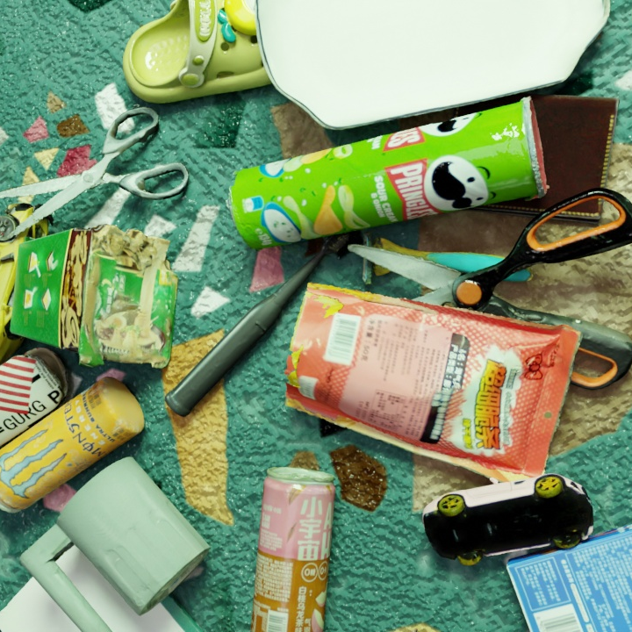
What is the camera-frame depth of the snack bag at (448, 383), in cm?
61.5
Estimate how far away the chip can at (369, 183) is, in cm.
62.1
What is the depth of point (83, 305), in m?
0.643
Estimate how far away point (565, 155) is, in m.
0.616
